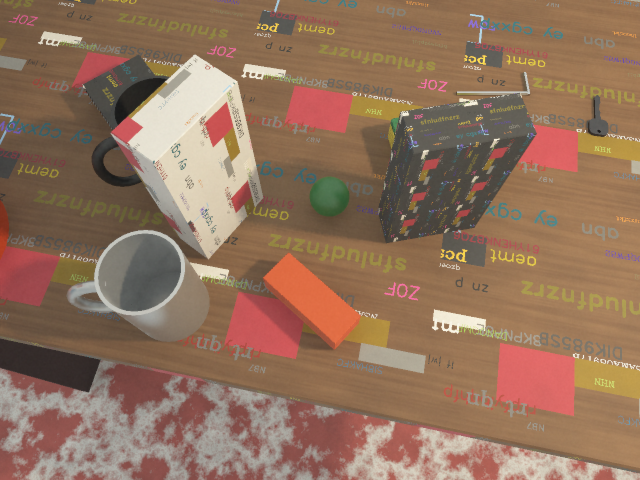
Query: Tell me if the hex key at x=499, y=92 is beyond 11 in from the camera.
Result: yes
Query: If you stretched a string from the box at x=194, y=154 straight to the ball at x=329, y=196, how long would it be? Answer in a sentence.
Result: The straight-line distance between the box at x=194, y=154 and the ball at x=329, y=196 is 6 in.
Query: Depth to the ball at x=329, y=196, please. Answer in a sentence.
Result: In camera coordinates, the ball at x=329, y=196 has a depth of 20 in.
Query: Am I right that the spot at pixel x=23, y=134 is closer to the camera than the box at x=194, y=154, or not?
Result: no
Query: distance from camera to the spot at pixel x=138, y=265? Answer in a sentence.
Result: The range from the camera to the spot at pixel x=138, y=265 is 18 in.
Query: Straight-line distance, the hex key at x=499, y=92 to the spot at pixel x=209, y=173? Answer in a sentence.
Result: The 3D distance between the hex key at x=499, y=92 and the spot at pixel x=209, y=173 comes to 14 in.
